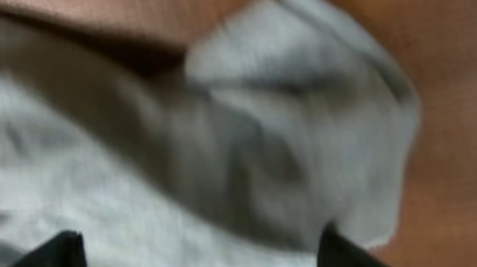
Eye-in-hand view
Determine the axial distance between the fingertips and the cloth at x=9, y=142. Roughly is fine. It's 0.06 metres.
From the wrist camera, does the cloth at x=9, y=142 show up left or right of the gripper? That's left.
